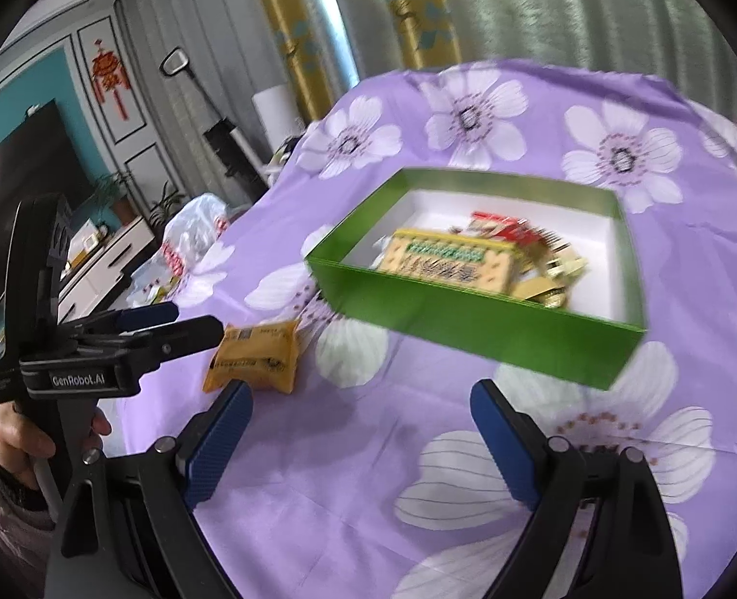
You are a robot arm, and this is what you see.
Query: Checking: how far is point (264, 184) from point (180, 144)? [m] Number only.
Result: 1.057
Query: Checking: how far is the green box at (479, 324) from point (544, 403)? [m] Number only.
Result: 0.077
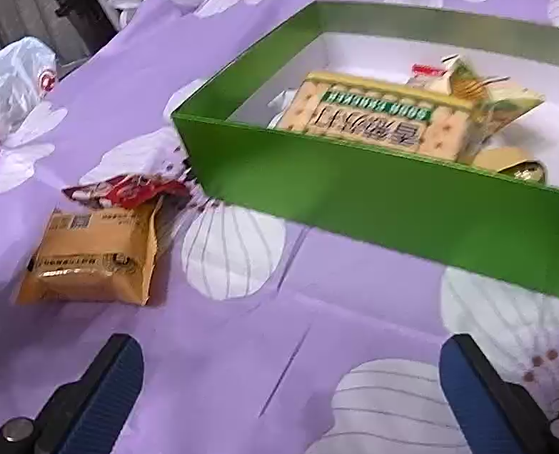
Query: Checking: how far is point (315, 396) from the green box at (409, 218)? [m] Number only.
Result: 0.099
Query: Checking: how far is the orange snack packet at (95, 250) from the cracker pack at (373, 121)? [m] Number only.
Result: 0.174
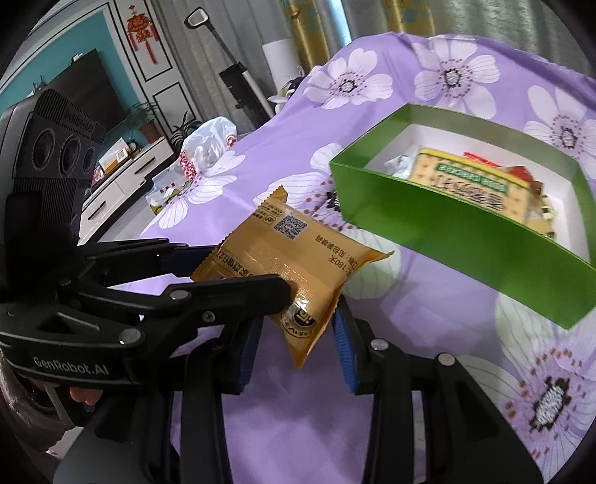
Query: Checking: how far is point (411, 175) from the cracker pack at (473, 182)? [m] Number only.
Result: 0.051
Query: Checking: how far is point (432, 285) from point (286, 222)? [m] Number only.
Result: 0.127
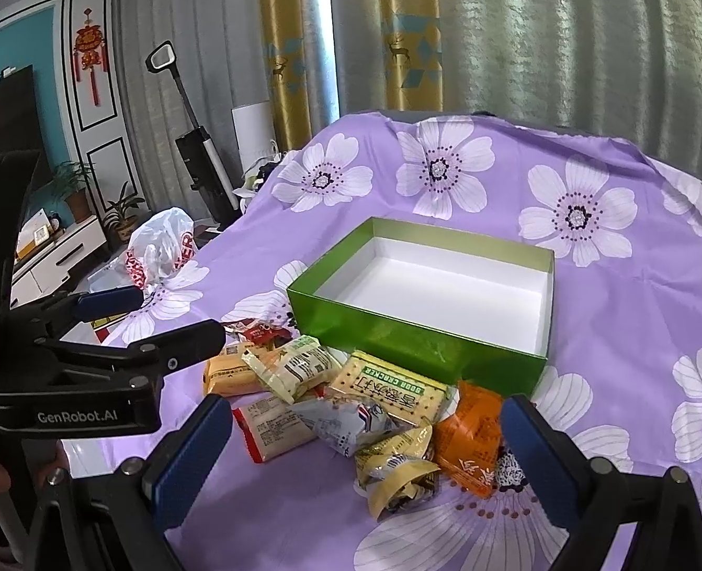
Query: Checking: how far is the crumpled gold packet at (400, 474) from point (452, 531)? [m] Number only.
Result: 0.070
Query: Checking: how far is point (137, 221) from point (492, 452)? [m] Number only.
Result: 2.508
